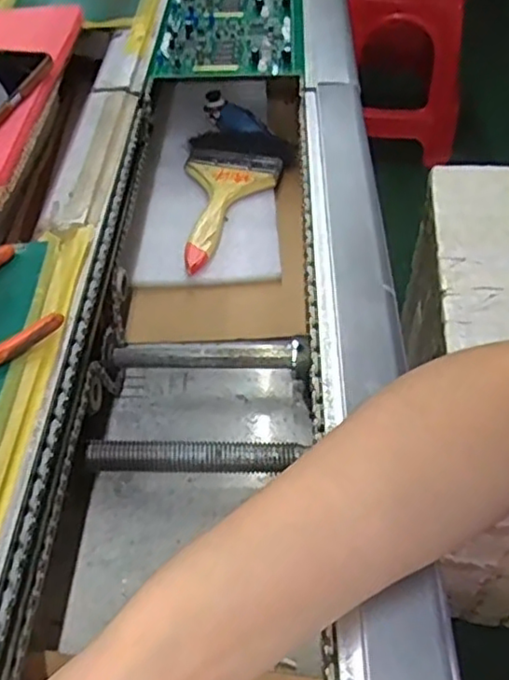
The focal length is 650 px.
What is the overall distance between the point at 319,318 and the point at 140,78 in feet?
1.15

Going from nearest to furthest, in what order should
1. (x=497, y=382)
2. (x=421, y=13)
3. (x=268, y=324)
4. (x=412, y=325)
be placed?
1. (x=497, y=382)
2. (x=268, y=324)
3. (x=412, y=325)
4. (x=421, y=13)

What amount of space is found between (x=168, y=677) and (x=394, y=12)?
189.6cm

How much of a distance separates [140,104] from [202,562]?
48.1cm

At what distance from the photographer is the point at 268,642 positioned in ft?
0.75

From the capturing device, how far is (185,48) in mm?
665

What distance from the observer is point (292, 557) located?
23.7 centimetres

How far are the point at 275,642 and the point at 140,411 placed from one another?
0.928 ft

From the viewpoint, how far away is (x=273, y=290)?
566mm

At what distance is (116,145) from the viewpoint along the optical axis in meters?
0.54

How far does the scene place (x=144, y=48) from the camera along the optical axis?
0.65m

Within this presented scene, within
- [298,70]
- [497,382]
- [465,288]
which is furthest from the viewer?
[465,288]

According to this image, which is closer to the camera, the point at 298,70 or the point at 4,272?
the point at 4,272

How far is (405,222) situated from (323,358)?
1.54 metres

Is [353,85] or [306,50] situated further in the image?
[306,50]

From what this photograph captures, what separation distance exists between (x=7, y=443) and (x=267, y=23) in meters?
0.56

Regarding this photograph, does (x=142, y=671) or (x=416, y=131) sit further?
(x=416, y=131)

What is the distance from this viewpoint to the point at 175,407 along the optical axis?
19.51 inches

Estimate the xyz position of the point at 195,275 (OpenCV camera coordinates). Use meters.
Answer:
(-0.052, -0.057, 0.572)

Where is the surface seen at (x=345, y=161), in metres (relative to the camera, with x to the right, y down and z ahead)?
(0.070, -0.137, 0.502)

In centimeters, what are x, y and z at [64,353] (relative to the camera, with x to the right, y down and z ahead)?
(-11.6, 0.8, 39.3)

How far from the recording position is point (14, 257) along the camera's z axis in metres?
0.43

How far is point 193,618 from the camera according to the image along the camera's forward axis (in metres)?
0.22
